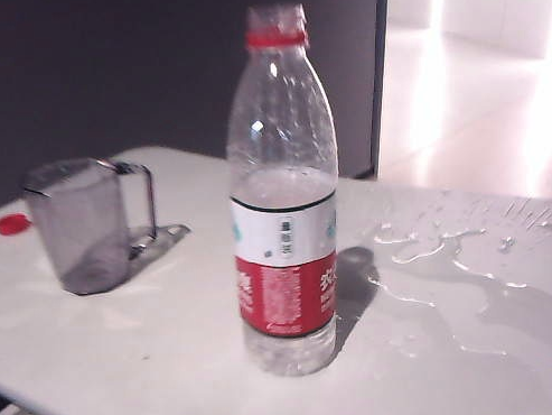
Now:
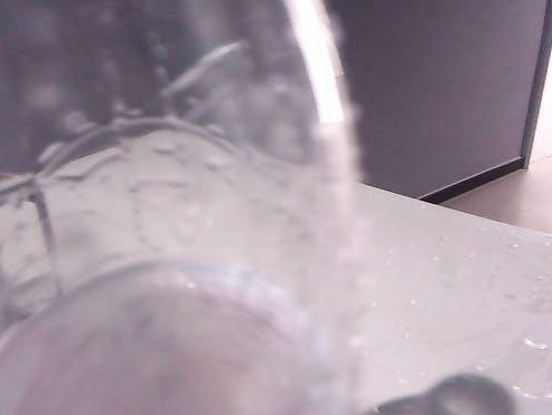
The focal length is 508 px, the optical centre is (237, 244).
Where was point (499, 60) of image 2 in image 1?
[347, 87]
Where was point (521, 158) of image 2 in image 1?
[371, 166]
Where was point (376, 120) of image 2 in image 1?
hidden
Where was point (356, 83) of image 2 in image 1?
hidden
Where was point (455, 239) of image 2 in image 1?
[339, 190]
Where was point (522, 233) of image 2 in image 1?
[373, 184]
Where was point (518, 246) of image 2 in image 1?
[372, 189]
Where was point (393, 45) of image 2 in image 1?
hidden
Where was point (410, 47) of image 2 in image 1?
hidden
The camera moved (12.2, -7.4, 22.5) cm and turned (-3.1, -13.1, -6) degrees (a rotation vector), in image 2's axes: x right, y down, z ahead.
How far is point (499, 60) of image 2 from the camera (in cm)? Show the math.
Same point in image 1: (347, 87)
Lens distortion: small
Corrected for the turn = (347, 87) rotated by (3.1, 13.1, 6) degrees = (500, 61)
Parallax in x = 500 - 499 = 1 px, too small to triangulate
Depth by eye ≈ 196.9 cm
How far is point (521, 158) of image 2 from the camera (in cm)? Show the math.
Same point in image 1: (371, 166)
Lens distortion: small
Corrected for the turn = (371, 166) rotated by (3.1, 13.1, 6) degrees = (518, 151)
Parallax in y = 151 - 158 = -7 px, too small to triangulate
Depth by eye ≈ 235.7 cm
